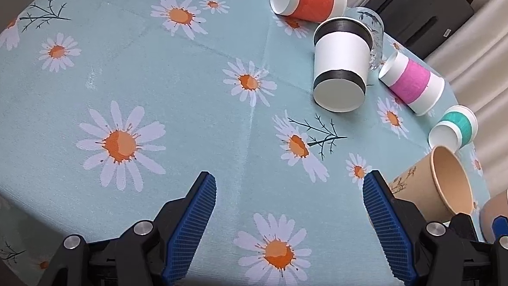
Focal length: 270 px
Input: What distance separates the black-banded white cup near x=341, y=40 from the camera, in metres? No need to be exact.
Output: 0.28 m
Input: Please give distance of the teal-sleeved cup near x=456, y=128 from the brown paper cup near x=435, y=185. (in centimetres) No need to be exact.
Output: 23 cm
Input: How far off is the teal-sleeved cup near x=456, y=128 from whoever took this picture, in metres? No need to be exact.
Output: 0.36 m
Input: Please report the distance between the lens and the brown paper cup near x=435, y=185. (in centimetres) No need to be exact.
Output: 18 cm
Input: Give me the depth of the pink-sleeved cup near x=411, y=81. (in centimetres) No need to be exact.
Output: 37 cm
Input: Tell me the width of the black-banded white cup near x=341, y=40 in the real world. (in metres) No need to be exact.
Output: 0.06 m
